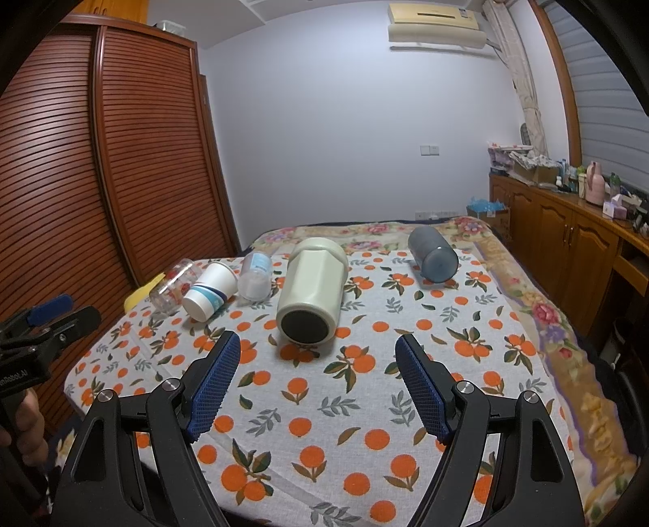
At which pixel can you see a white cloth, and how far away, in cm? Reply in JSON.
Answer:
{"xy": [365, 405], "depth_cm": 20.5}

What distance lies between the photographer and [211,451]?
16.8cm

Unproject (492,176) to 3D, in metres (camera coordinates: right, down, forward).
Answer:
(1.564, -0.828, 1.726)

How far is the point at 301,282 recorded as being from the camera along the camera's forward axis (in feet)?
0.931

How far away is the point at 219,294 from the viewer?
1.197 ft

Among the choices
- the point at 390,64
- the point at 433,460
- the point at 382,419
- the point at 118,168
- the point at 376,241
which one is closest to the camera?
the point at 433,460

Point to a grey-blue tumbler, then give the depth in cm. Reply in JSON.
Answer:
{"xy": [432, 260], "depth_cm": 34.6}

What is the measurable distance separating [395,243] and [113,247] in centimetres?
125.5

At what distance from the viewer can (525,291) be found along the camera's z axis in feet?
2.123

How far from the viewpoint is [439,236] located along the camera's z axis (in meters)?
0.380

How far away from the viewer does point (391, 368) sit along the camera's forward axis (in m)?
0.240

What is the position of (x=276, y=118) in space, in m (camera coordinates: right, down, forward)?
(-0.378, -1.362, 1.957)

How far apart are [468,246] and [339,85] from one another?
171.0 cm

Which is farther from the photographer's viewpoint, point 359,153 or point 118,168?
point 359,153

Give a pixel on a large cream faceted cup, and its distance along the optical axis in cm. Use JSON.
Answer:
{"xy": [312, 292], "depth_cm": 27.0}

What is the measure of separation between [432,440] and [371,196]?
85.61 inches

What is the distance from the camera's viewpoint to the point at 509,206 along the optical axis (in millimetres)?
1498

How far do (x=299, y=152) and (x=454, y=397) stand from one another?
229.7cm

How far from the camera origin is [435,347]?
25.2cm

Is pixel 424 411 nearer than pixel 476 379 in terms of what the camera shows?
Yes
